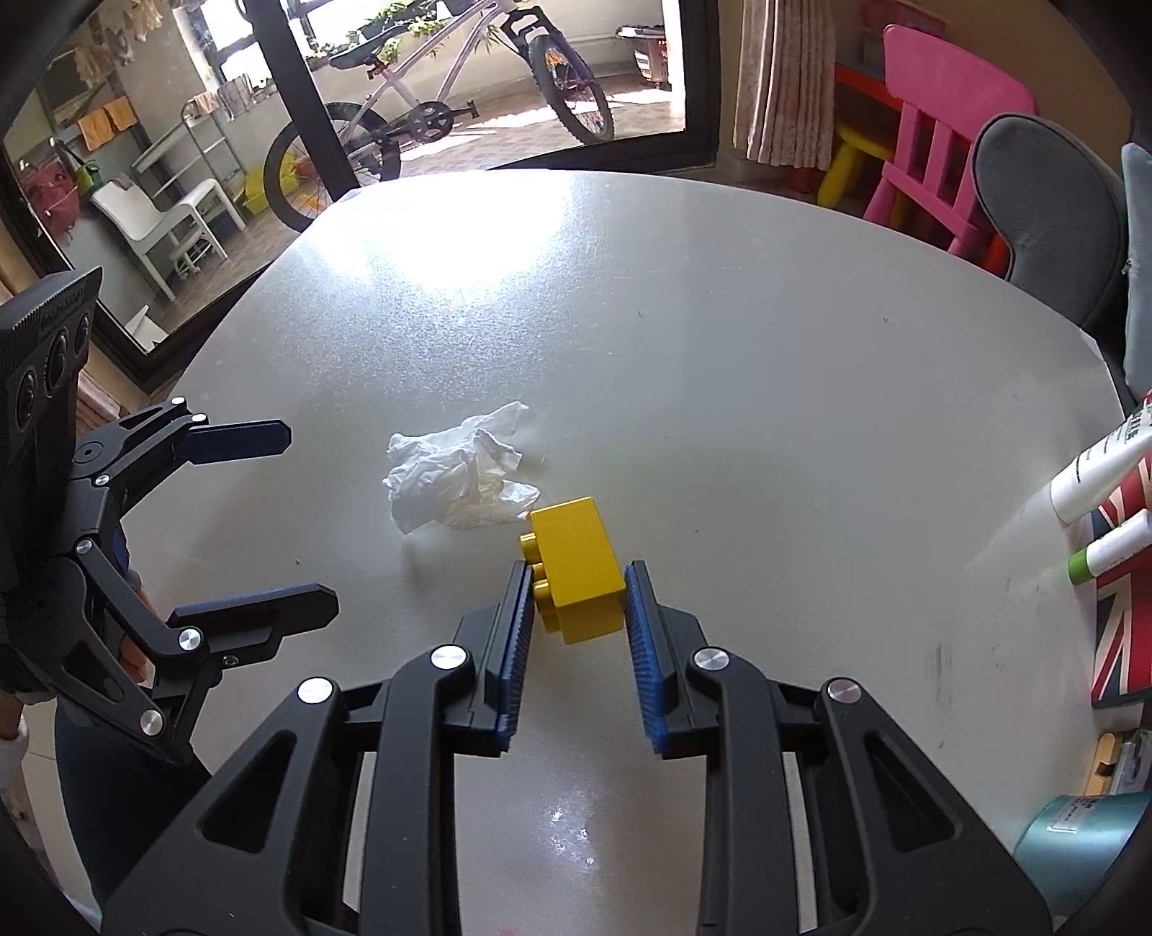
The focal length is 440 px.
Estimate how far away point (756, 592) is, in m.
0.161
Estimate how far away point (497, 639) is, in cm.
8.7
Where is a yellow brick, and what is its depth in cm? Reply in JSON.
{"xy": [576, 572], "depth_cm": 11.3}
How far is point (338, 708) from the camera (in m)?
0.063
